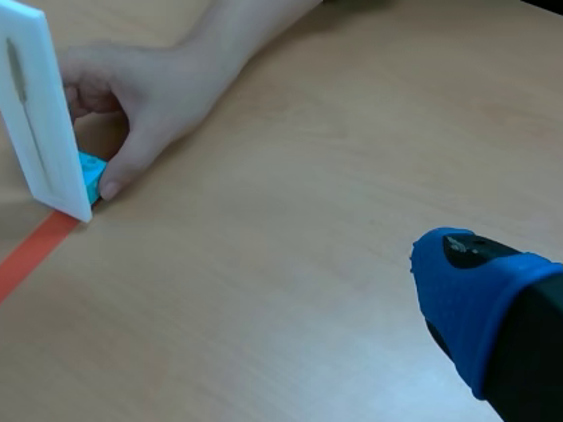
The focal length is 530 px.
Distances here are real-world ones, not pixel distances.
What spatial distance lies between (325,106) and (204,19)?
0.423 feet

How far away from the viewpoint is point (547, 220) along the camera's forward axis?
41.2 cm

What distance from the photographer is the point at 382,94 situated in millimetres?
472

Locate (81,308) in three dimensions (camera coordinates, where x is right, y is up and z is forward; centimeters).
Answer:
(-12.3, -6.0, 31.2)

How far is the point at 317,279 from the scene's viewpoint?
0.350m

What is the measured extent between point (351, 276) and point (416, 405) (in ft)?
0.296

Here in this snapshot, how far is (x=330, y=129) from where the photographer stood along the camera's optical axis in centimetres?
43.6

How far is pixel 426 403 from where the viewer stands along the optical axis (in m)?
0.311

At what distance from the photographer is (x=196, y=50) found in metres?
0.358

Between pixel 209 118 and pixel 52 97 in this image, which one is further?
pixel 209 118

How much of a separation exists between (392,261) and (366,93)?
6.74 inches

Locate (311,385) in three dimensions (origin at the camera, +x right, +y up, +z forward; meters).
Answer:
(0.018, -0.103, 0.307)

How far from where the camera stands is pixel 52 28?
46.2 cm

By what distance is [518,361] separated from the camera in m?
0.085

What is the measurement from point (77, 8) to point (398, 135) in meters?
0.317

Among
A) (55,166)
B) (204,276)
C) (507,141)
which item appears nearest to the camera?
(55,166)

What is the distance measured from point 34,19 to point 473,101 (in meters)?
0.383

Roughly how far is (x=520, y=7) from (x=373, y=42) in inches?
7.63

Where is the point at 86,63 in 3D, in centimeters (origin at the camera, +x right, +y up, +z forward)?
(-12.5, 9.4, 33.1)

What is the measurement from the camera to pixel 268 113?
0.437m

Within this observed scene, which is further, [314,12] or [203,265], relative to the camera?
[314,12]

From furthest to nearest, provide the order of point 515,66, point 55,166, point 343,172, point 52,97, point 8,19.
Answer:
point 515,66
point 343,172
point 55,166
point 52,97
point 8,19

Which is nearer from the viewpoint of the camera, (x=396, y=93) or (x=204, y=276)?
(x=204, y=276)
